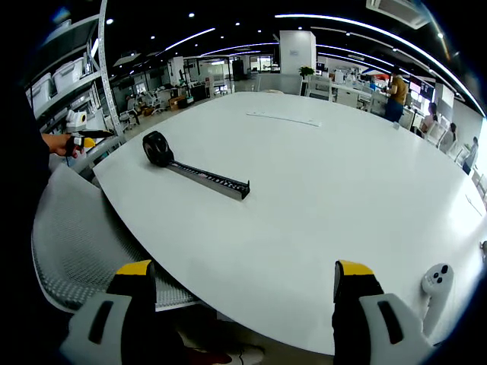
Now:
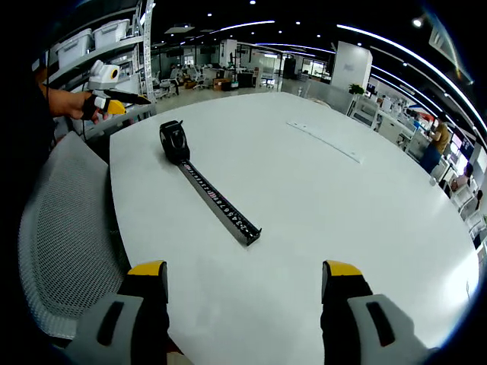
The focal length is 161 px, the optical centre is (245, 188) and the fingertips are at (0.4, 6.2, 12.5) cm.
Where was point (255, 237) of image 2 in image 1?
[247, 190]
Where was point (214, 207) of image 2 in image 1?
[207, 183]
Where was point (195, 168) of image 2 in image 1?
[181, 163]
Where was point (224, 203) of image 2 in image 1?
[213, 177]
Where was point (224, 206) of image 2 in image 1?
[215, 179]
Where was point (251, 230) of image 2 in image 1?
[241, 186]
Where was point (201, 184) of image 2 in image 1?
[190, 171]
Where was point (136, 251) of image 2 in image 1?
[146, 235]
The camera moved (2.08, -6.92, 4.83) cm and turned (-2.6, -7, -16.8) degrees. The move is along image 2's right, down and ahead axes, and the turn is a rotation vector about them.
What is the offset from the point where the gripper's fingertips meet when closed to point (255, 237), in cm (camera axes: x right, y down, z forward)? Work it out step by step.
Same point in image 1: (247, 190)
Lens distortion: small
Corrected for the turn = (247, 190) rotated by (2.6, 7, 16.8) degrees = (267, 186)
Shift in y = 186 − 237 = -51 px
Pixels from centre = 186 − 188 = -2 px
Depth = (focal length × move down − pixels from centre × move ahead) ÷ shift = (161 × (-6.92) − (-2) × 4.83) ÷ (-51) = (-1114.12 − (-9.66)) ÷ (-51) = -1104.46 ÷ (-51) = 21.7 cm
Right of the camera ≈ 1.3 cm
Down from the camera ≈ 6.8 cm
From the fingertips = (right, down, depth) − fingertips = (1.3, 6.8, 21.7) − (0.4, 6.2, 12.5) = (0.9, 0.6, 9.2) cm
If I closed now, would that point be between the fingertips? no
